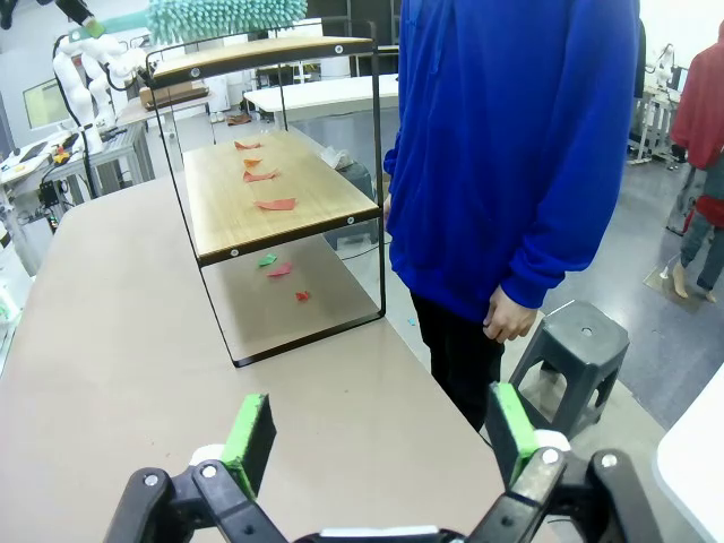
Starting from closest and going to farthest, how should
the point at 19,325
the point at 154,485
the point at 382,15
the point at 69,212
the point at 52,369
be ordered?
the point at 154,485 → the point at 52,369 → the point at 19,325 → the point at 69,212 → the point at 382,15

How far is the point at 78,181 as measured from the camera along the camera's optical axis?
208.7 cm

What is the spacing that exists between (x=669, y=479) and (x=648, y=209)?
309.3cm

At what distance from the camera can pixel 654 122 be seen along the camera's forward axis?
3.36 metres

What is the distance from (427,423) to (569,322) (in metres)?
0.91

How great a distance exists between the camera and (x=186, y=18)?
0.51m

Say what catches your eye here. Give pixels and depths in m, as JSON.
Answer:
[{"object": "grey stool", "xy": [576, 339], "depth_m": 1.075}, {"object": "blue hoodie", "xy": [509, 146], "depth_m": 0.478}]

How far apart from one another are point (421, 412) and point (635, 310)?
6.102 feet

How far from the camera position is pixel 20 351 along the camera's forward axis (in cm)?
49.6

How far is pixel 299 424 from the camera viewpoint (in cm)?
41.6

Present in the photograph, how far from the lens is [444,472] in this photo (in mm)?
363

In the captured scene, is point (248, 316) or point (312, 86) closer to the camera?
point (248, 316)

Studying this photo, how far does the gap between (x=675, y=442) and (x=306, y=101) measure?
1861 mm

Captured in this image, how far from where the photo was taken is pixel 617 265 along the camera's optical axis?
80.60 inches

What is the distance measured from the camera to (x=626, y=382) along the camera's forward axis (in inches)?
55.09

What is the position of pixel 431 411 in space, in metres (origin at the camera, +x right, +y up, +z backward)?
(0.074, -0.139, -0.423)

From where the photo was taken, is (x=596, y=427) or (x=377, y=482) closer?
(x=377, y=482)

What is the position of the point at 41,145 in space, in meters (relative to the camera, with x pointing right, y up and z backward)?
(-2.394, 1.025, -2.216)
